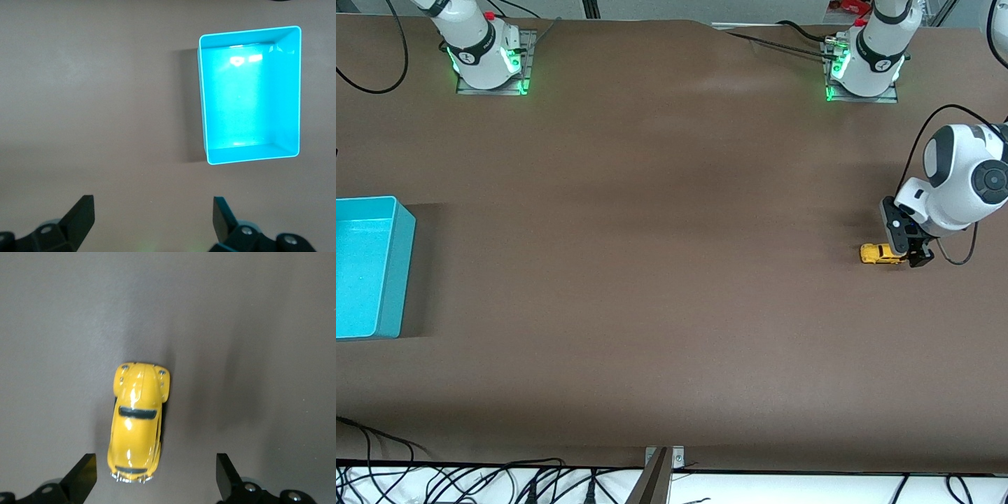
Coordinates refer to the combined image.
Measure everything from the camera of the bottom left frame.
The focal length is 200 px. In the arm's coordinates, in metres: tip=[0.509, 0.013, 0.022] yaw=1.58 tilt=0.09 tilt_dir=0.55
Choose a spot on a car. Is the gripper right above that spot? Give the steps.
Car: at (136, 422)
Spot straight below the gripper: (157, 451)
Error right in the picture ≈ -0.016 m
Error up in the picture ≈ 0.028 m
Picture right, in the arm's axes = (cos(yaw), sin(yaw)) = (cos(1.58), sin(1.58)) = (-0.009, 1.000)
Picture up, in the arm's axes = (-sin(yaw), cos(yaw)) = (-1.000, -0.009)
Move = error right × picture right + error up × picture up = -0.016 × (-0.009, 1.000) + 0.028 × (-1.000, -0.009) = (-0.028, -0.016) m
Target = tip + move = (0.509, 0.013) + (-0.028, -0.016) = (0.481, -0.003) m
Distance to move = √((-0.028)² + (-0.016)²) = 0.032 m
Lined up (within 0.02 m)? 0.032 ≥ 0.02, so no
